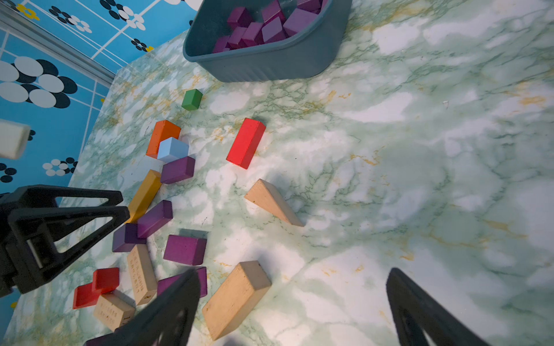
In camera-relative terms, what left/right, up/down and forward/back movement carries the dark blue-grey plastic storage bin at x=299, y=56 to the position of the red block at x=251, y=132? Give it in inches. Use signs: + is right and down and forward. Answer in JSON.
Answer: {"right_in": -2.3, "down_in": 2.8, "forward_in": 1.4}
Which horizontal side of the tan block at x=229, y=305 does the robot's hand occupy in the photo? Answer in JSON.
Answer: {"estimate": "right"}
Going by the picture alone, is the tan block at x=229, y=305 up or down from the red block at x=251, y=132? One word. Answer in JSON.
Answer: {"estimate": "down"}
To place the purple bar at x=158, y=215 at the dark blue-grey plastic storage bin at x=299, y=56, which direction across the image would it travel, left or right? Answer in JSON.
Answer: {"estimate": "right"}
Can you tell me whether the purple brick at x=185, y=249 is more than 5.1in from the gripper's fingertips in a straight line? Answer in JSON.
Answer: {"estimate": true}
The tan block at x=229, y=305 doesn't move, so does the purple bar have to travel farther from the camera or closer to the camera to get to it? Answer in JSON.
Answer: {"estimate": "closer"}
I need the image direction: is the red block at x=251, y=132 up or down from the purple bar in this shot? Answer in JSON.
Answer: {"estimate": "up"}
